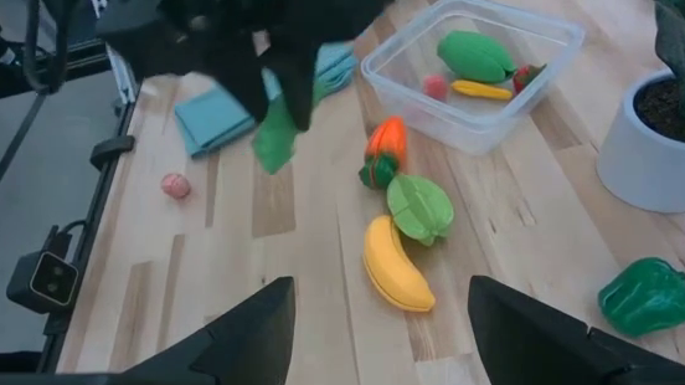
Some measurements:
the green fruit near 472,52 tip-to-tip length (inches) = 3.4
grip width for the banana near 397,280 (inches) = 1.3
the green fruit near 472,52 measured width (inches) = 2.1
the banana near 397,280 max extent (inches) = 3.2
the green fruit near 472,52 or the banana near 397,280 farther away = green fruit
